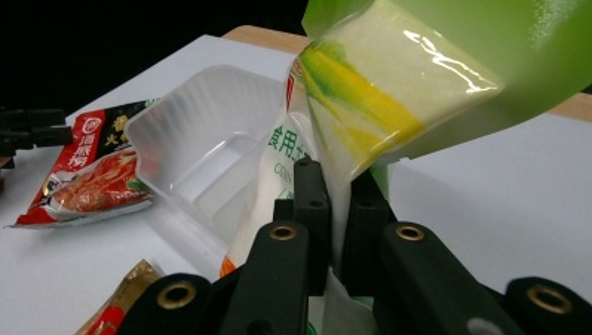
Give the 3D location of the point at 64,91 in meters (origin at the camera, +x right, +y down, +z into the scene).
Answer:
(-0.710, -0.235, 0.988)

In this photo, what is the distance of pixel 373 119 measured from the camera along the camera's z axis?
3.43 inches

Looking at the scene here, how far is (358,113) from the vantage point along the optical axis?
9.0 cm

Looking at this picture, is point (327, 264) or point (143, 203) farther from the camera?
point (143, 203)

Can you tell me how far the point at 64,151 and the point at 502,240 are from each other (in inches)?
19.23

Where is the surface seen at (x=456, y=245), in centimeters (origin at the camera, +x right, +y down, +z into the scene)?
(13.0, 6.3, 25.9)

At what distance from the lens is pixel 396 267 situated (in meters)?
0.066

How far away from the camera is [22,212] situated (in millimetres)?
387

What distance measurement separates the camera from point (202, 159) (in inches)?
15.08

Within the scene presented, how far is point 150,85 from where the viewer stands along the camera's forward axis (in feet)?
1.785

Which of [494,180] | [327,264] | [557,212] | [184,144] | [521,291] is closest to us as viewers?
[521,291]

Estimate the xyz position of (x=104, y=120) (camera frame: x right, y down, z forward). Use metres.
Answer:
(-0.260, -0.063, 0.437)

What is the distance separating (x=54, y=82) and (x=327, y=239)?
117.5 centimetres

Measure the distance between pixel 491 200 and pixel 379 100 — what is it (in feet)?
0.814

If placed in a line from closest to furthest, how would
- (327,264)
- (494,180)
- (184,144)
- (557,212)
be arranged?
(327,264), (557,212), (494,180), (184,144)

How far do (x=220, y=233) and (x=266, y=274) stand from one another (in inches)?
7.89

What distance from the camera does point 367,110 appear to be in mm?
89

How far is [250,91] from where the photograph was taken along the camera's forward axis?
345mm

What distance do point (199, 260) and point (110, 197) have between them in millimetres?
117

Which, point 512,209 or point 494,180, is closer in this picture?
point 512,209

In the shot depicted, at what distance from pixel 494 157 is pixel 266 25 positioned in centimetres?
147.0

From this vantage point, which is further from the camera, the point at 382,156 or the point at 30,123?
the point at 30,123

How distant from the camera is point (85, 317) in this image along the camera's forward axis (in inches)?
10.89
